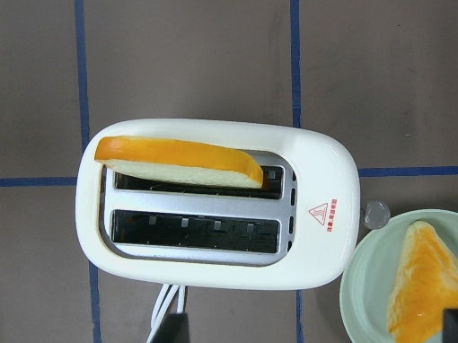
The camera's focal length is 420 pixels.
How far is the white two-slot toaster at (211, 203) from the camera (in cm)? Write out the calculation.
Physical span ≈ 21.8 cm
Edge pixels: (76, 195), (358, 213)
Span in the image = √((358 - 76)² + (213 - 195)²) = 283 px
Depth = focal length × physical span / span in the image = 420 × 21.8 / 283 = 32.4 cm
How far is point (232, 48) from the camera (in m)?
0.473
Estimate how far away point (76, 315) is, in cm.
50.2
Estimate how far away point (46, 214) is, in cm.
49.3
